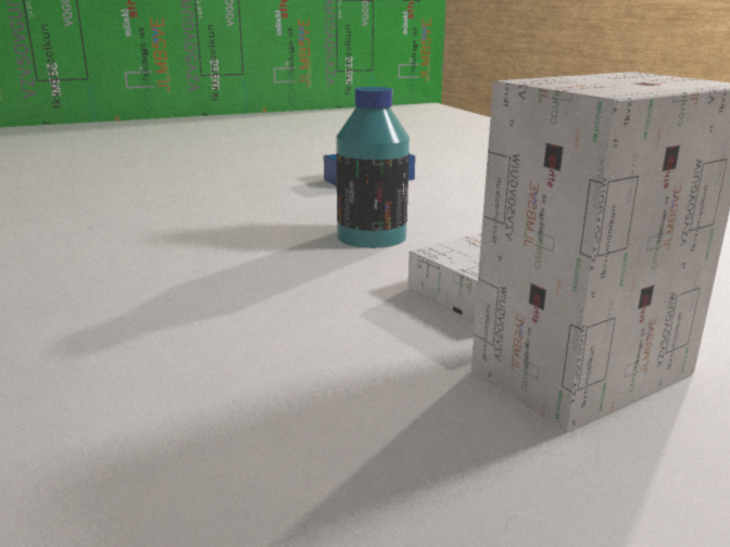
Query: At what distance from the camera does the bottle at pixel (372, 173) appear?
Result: 53.1cm.
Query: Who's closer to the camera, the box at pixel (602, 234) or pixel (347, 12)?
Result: The box at pixel (602, 234).
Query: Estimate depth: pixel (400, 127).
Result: 53.8cm.
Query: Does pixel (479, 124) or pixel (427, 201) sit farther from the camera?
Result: Pixel (479, 124).
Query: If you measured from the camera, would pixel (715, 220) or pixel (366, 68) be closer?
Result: Pixel (715, 220).
